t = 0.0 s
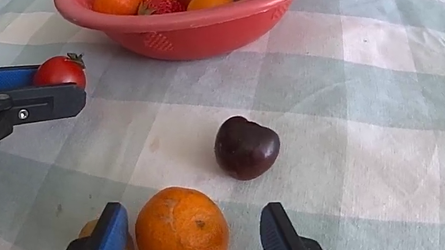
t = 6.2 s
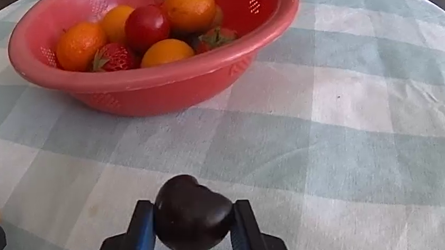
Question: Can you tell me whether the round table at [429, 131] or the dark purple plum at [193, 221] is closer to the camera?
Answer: The dark purple plum

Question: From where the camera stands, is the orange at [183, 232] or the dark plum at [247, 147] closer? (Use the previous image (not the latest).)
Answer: The orange

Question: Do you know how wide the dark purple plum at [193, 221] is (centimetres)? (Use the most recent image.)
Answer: 2.9 cm

